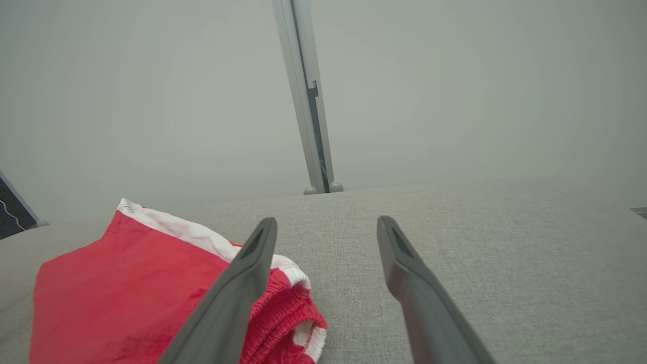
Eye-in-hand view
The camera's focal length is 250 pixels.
For this image, is pixel (154, 38) less than 90 centimetres away from the camera? Yes or no?

yes

pixel (276, 95) further than 130 centimetres from cam
Yes or no?

no

Need depth of pixel (533, 324) from the camera. Round it. Don't use digits.

sixteen centimetres

Quick one: depth of pixel (324, 231)? Round it. Don't use digits.

twenty-nine centimetres

Estimate how far from the lens pixel (600, 160) is. Round it. Don't use digits.

sixty-one centimetres

I'd like the distance from the camera to pixel (279, 72). Round it. Don't use digits.

fifty-seven centimetres

Depth estimate for pixel (448, 84), please. Round it. Don't use digits.

fifty-six centimetres

